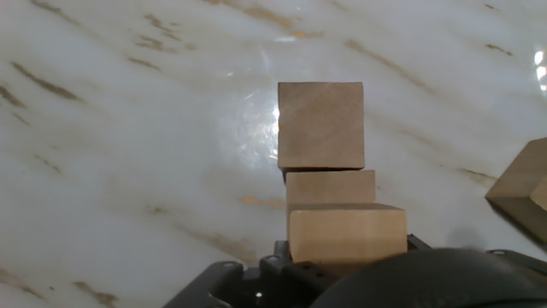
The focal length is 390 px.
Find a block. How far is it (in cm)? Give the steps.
Position in the image: (321, 114)
Edges: (320, 82), (320, 168)
Apparent size = 168 − 82 = 86 px
Actual size ≈ 5.9 cm
Depth = focal length × actual size / apparent size = 390 × 5.9 / 86 = 26.8 cm
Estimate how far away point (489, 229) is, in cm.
30.5
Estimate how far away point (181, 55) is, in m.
0.33
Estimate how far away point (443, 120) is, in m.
0.32
